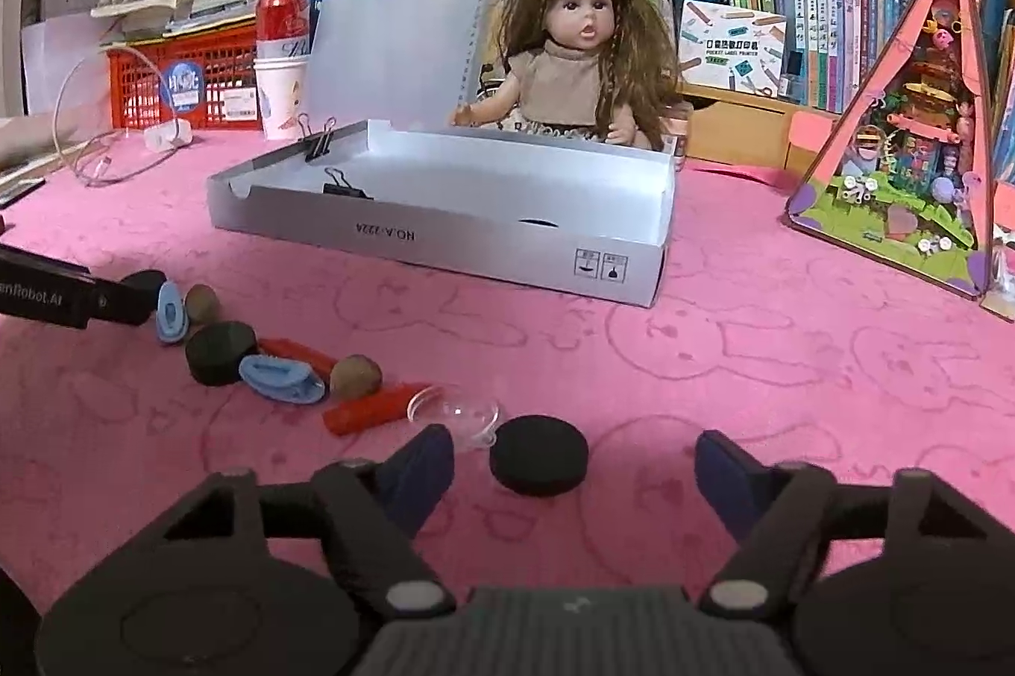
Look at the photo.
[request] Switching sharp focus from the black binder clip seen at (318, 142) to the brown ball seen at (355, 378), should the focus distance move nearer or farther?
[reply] nearer
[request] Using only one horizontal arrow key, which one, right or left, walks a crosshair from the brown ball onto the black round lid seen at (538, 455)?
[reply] right
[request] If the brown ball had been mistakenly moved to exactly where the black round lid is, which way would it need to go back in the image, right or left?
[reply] left
